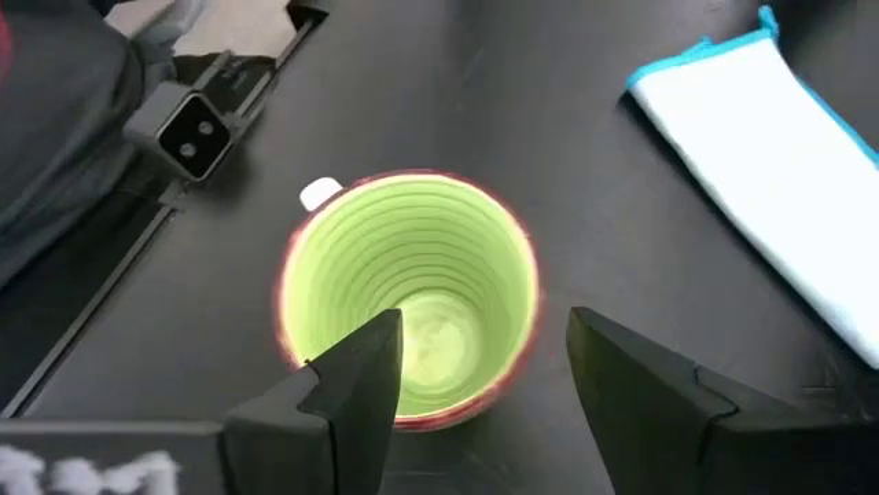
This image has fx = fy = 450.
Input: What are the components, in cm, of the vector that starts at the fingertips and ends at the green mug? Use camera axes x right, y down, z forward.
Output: (-2.5, -2.1, 7.8)
